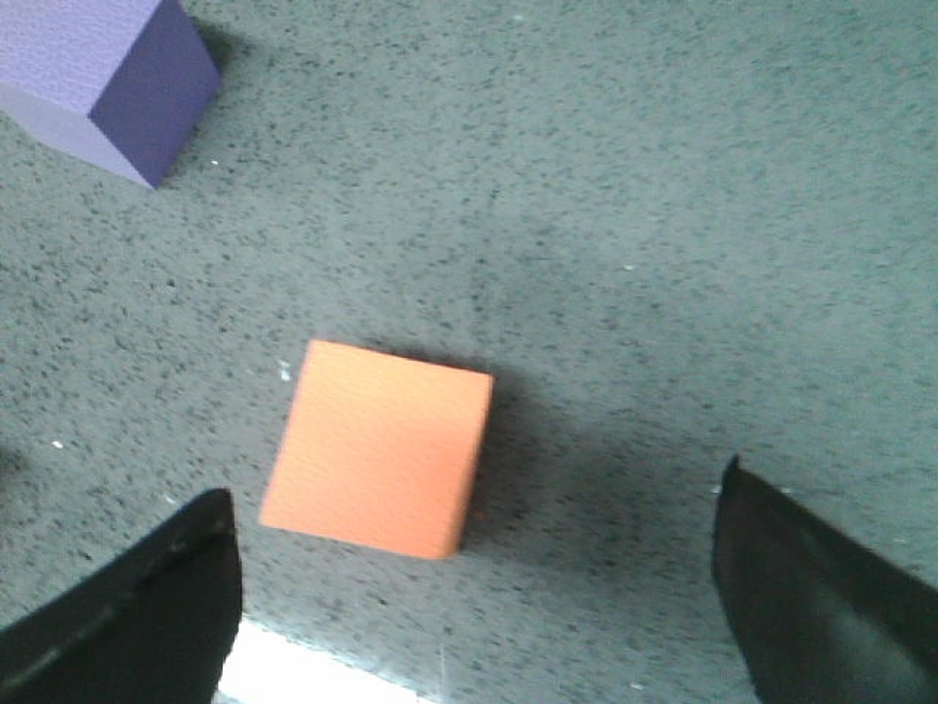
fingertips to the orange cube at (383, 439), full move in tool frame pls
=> left by 2.9 cm, down by 3.8 cm and forward by 10.1 cm
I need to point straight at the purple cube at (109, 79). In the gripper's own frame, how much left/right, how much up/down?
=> left by 13.0 cm and up by 6.5 cm
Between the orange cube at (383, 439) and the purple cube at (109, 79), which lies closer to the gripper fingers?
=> the orange cube
